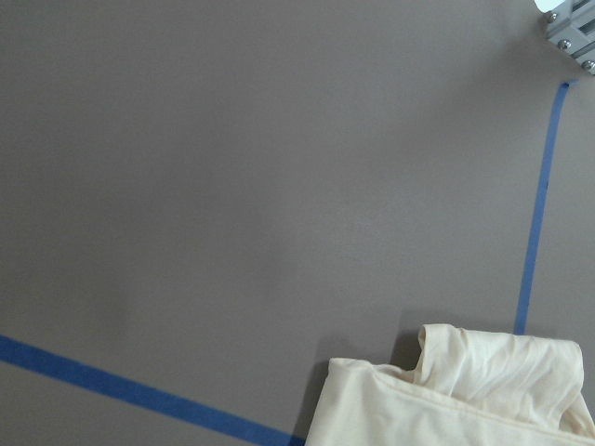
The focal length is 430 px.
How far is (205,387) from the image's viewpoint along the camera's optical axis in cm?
21.2

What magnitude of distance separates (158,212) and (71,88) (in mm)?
74

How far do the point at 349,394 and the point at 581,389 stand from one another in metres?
0.204

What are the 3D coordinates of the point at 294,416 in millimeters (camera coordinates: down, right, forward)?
(101, -2, 227)

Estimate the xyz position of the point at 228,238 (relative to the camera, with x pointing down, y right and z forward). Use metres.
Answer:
(0.007, -0.037, 0.231)

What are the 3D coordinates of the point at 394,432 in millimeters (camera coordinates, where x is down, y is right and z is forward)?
(115, 54, 240)

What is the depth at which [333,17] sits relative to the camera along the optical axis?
28.8 centimetres

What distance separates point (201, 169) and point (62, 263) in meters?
0.081

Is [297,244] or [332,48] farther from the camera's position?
[332,48]

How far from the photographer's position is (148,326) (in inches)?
8.16

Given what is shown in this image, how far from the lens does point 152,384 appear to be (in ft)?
0.667

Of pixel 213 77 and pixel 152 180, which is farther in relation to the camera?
pixel 213 77

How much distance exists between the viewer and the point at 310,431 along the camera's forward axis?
0.749 ft

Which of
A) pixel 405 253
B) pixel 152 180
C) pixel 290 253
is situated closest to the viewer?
pixel 152 180

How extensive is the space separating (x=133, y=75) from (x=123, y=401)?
0.162 m

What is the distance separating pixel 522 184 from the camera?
0.330 m

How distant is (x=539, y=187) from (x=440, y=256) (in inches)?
4.67

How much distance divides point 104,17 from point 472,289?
276mm

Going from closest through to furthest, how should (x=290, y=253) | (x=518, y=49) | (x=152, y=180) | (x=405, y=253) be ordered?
1. (x=152, y=180)
2. (x=290, y=253)
3. (x=405, y=253)
4. (x=518, y=49)

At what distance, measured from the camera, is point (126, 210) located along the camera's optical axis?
21.4 cm

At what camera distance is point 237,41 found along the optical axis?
0.256 m

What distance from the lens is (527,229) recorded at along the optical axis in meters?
0.323
